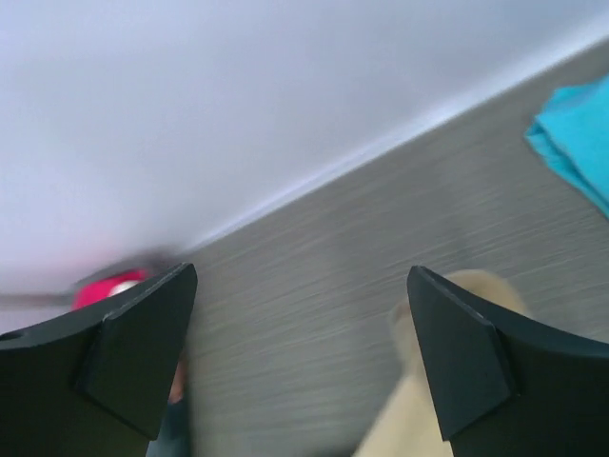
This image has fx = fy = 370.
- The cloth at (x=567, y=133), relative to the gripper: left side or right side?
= right
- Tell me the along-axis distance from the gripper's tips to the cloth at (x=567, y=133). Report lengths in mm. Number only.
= 223
